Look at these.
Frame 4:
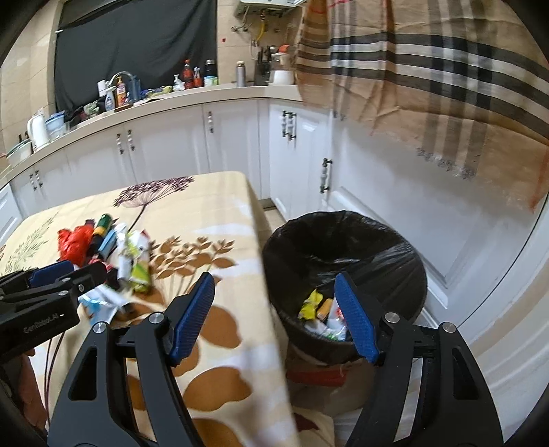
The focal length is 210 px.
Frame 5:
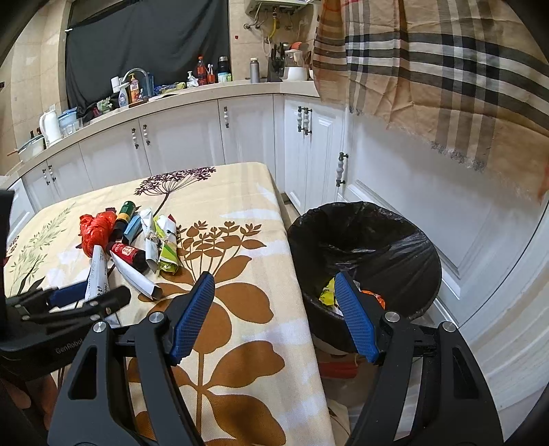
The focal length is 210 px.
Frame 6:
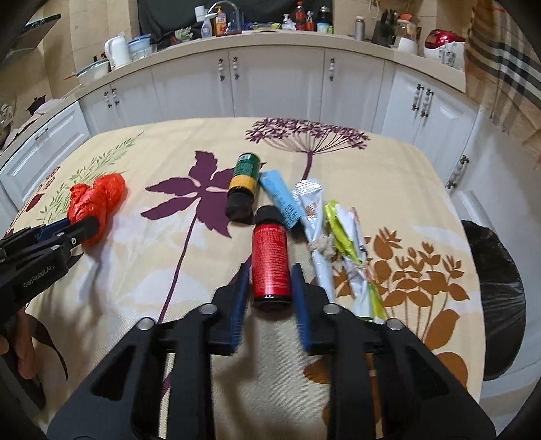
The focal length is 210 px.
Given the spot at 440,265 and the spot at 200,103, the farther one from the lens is the spot at 200,103.
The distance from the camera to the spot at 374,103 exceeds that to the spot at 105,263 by 70.6 cm.
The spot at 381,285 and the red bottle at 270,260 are 7.9 cm apart.
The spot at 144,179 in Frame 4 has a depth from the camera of 100.4 cm.
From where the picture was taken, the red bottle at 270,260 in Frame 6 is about 11.8 cm away.
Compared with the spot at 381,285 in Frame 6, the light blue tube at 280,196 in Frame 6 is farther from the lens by 4.0 cm.
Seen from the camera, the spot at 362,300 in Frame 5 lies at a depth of 8.7 cm.
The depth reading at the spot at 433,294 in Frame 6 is 11.2 cm.
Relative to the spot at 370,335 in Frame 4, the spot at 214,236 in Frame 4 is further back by 17.4 cm.
